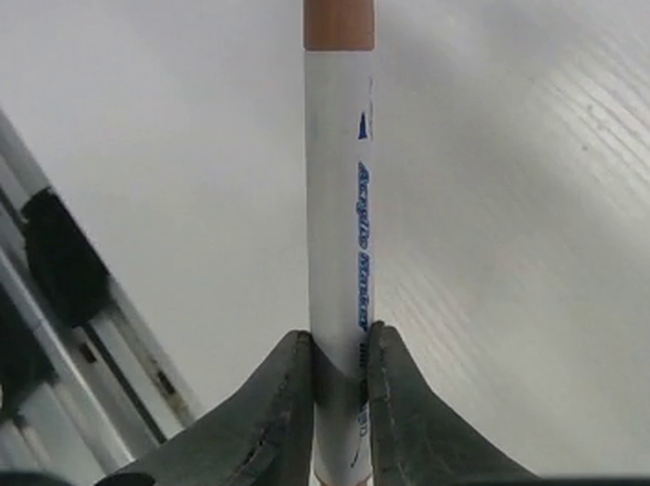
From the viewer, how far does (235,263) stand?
0.307 meters

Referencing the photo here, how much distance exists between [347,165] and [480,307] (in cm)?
14.5

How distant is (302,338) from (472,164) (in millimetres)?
150

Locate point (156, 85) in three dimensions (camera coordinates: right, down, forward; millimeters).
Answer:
(-74, -70, 328)

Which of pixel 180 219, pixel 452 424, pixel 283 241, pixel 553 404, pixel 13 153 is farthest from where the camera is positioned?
pixel 13 153

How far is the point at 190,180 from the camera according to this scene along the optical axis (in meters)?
0.318

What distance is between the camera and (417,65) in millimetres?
276

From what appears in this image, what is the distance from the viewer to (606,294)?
244mm

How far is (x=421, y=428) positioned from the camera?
90 millimetres

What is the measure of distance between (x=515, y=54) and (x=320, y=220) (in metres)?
0.157

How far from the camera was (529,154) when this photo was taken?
0.257 metres

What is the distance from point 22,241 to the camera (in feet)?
1.193

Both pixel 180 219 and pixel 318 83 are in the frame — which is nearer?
pixel 318 83

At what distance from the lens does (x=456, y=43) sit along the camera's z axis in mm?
270

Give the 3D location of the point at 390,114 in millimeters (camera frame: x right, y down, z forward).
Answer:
(25, -50, 280)

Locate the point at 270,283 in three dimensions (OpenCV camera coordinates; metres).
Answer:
(-0.022, 0.017, 0.300)

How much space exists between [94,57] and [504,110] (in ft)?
0.639

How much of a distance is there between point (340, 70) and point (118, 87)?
0.771ft

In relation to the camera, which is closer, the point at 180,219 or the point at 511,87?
the point at 511,87

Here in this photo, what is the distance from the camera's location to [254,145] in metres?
0.306

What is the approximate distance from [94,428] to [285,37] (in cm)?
19.5

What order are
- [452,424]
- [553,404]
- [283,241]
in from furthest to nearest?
1. [283,241]
2. [553,404]
3. [452,424]

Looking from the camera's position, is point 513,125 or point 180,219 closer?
point 513,125
